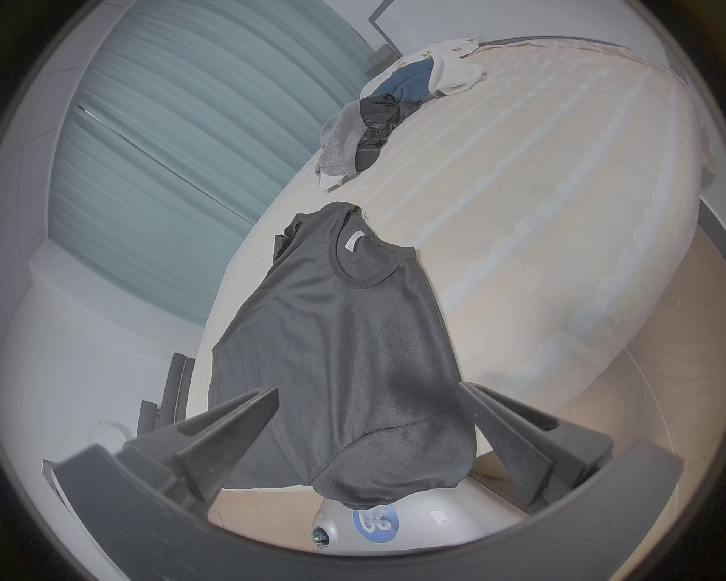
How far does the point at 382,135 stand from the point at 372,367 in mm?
489

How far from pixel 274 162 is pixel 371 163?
53.98 inches

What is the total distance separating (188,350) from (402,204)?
3036 millimetres

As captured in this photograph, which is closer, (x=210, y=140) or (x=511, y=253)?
(x=511, y=253)

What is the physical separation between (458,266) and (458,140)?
22.2 cm

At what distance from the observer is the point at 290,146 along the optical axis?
1.248 meters

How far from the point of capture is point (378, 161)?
0.361 m

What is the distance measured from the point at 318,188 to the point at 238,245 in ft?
5.035

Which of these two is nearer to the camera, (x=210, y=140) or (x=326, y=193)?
(x=326, y=193)

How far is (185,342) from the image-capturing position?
6.516 ft

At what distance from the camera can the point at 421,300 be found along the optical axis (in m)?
0.160

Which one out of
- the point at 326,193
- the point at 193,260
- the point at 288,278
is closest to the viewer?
the point at 288,278

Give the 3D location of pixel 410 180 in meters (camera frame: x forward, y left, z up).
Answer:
(0.257, -0.070, 0.158)

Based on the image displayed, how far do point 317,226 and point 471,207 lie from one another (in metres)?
0.284

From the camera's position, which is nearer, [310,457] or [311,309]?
[310,457]

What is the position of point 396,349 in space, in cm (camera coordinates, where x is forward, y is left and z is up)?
(15.6, -2.8, -4.9)

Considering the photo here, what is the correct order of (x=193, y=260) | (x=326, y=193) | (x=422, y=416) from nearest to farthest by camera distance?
1. (x=422, y=416)
2. (x=326, y=193)
3. (x=193, y=260)

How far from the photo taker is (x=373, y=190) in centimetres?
31.4

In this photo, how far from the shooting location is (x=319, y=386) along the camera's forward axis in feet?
0.643

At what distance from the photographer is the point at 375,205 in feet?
0.938

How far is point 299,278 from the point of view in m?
0.339

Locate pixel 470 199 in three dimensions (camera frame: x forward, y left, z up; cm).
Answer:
(17.3, -11.0, 9.2)

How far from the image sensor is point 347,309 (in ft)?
0.724
